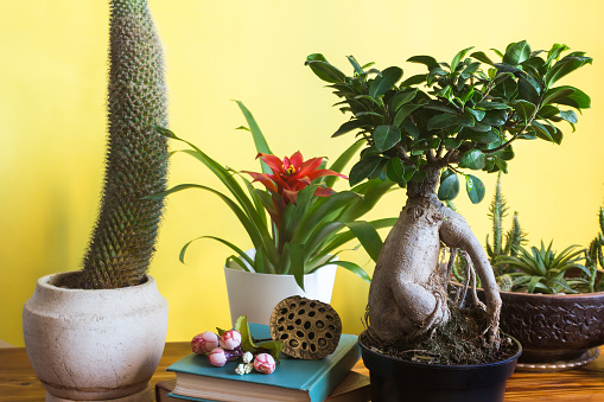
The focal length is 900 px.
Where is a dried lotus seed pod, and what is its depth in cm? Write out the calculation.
Pixel: (305, 327)
Edges: (272, 313), (338, 342)
Apparent span = √((338 − 272)² + (342 − 313)²) = 72 px
Physical span ≈ 8.8 cm
Distance = focal length × physical span / apparent span = 900 × 8.8 / 72 = 110.0 cm
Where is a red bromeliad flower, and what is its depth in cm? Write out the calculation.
Pixel: (291, 179)
Edges: (254, 180), (343, 174)
Apparent span = √((343 − 254)² + (180 − 174)²) = 89 px
Physical span ≈ 12.6 cm
Distance = focal length × physical span / apparent span = 900 × 12.6 / 89 = 127.4 cm
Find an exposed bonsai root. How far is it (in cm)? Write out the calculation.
Pixel: (423, 269)
Edges: (412, 335), (437, 171)
Apparent span = √((437 − 412)² + (335 − 171)²) = 166 px
Physical span ≈ 18.7 cm
Distance = focal length × physical span / apparent span = 900 × 18.7 / 166 = 101.4 cm
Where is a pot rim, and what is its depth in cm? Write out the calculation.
Pixel: (445, 365)
Edges: (363, 351), (516, 359)
Apparent span = √((516 − 363)² + (359 − 351)²) = 153 px
Physical span ≈ 16.2 cm
Distance = focal length × physical span / apparent span = 900 × 16.2 / 153 = 95.3 cm
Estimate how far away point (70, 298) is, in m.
1.10
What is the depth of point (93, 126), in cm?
149.9
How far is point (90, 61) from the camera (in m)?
1.49
